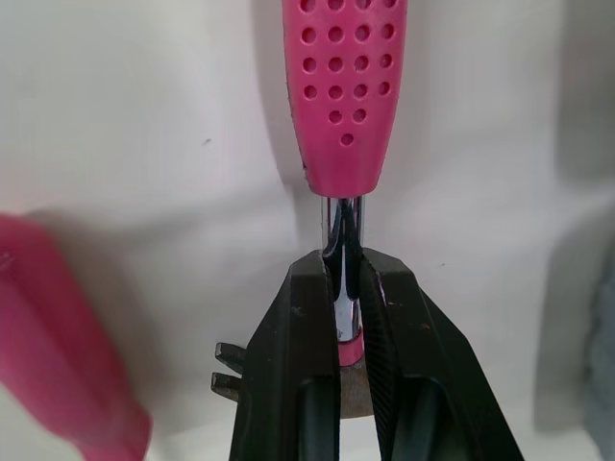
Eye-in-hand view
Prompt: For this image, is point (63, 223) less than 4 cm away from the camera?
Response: No.

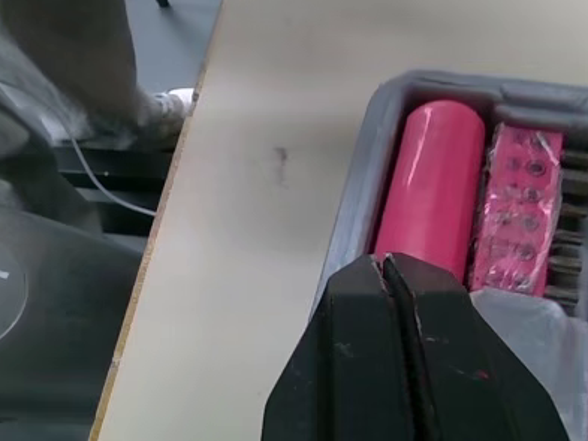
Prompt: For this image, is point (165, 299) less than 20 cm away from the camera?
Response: Yes.

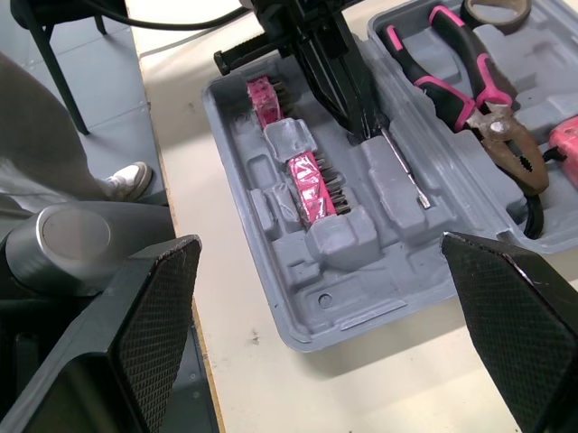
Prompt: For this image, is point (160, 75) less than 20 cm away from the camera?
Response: No.

